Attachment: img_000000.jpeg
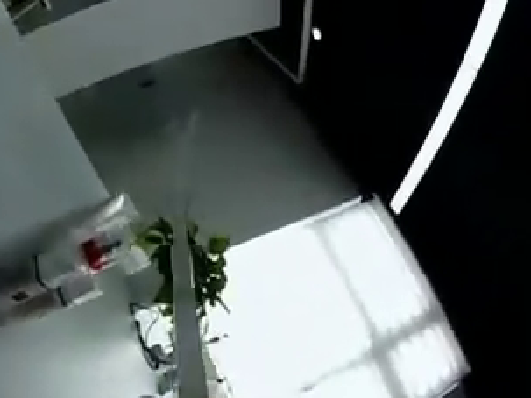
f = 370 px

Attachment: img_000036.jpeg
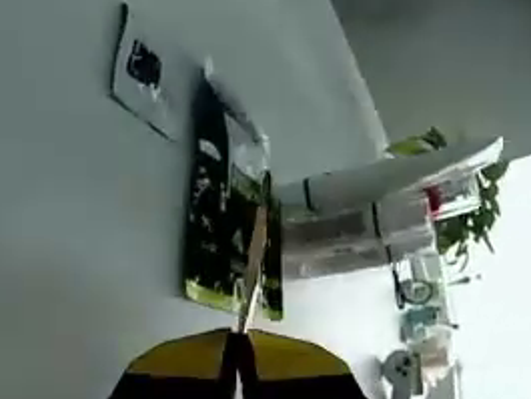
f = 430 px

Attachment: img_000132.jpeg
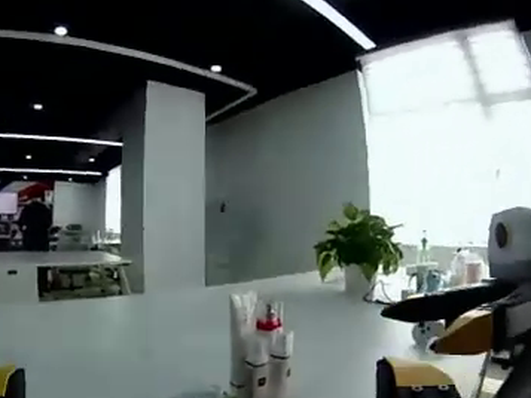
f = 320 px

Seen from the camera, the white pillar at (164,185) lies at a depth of 2.9 meters.
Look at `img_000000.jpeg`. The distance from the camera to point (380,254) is 2.9 meters.
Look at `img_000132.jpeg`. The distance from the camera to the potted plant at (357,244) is 1.2 meters.
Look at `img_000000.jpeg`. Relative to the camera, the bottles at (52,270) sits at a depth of 0.3 meters.
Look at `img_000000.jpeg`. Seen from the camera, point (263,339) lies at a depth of 2.5 meters.
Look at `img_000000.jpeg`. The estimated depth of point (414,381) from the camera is 2.4 meters.
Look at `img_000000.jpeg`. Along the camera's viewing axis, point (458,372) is 2.5 meters out.
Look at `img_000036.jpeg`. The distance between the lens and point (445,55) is 2.7 meters.
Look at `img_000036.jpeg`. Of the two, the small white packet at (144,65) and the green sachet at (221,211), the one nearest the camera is the small white packet.
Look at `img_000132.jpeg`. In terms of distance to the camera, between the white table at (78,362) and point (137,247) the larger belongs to point (137,247).
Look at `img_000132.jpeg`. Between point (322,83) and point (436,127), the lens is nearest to point (436,127).
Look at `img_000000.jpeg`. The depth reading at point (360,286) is 2.7 meters.
